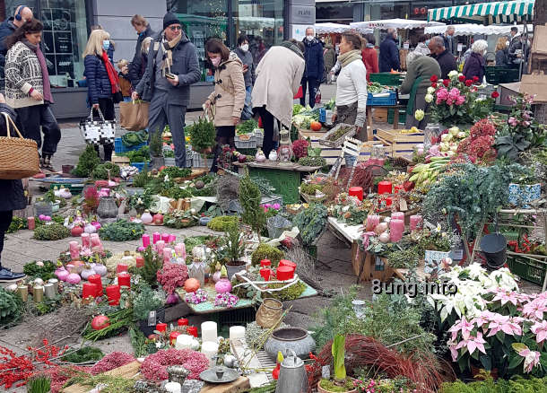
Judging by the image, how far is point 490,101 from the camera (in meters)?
7.91

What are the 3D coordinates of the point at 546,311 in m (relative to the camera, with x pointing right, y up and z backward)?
(1.60, -0.68, -3.85)

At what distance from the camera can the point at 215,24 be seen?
717 inches

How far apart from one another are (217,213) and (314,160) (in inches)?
55.8

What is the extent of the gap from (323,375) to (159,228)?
15.0 feet

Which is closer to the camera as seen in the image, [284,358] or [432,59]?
[284,358]

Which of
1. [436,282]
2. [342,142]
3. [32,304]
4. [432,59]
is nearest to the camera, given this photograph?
[436,282]

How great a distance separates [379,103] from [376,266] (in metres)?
6.78

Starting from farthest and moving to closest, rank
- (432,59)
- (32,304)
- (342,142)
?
(432,59) > (342,142) > (32,304)

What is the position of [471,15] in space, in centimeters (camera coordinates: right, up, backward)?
(576, 526, -1912)

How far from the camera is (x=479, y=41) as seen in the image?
1346 cm

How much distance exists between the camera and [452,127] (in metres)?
7.45

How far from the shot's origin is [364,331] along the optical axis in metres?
3.96

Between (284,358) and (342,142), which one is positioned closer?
(284,358)

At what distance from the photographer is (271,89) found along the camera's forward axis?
9367 mm

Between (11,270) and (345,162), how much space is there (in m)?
4.18

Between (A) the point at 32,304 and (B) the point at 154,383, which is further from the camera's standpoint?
(A) the point at 32,304

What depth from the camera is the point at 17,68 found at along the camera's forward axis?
8.55m

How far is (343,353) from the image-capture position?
361 centimetres

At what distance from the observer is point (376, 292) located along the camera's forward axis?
4.73 m

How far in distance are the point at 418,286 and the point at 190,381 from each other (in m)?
1.62

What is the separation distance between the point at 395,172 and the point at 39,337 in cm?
393

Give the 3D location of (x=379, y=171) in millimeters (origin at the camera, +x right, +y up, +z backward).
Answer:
(1174, 272, -7254)
